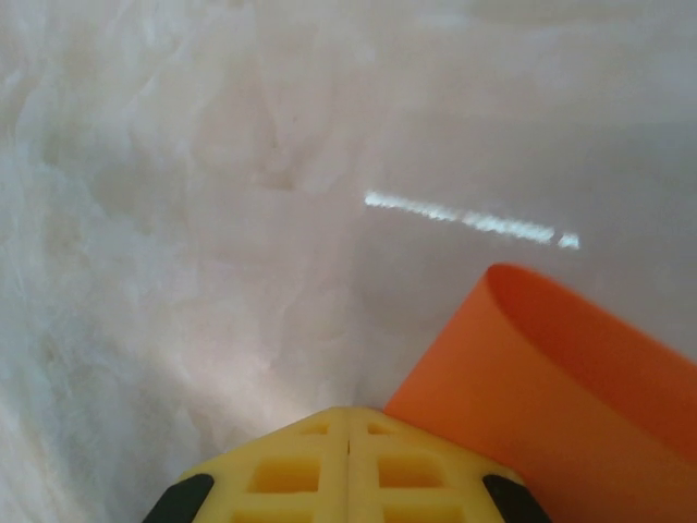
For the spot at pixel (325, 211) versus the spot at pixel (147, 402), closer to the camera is the spot at pixel (325, 211).
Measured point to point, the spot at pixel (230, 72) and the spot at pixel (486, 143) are 0.064 m apart.
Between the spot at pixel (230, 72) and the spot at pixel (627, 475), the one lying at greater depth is the spot at pixel (230, 72).
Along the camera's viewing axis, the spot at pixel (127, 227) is 0.132 m out.
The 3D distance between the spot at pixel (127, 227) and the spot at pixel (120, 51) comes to 0.051 m.
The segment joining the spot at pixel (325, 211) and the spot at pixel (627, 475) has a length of 0.069 m.
